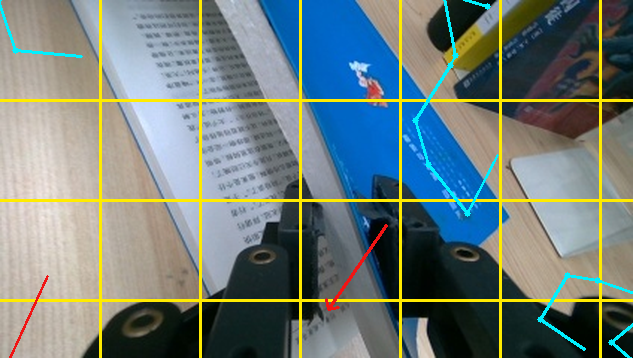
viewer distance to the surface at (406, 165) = 17cm
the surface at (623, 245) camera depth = 28cm
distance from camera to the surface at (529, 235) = 24cm
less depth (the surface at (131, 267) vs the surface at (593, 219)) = the surface at (131, 267)
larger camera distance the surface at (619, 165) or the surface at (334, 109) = the surface at (619, 165)
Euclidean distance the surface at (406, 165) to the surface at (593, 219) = 22cm
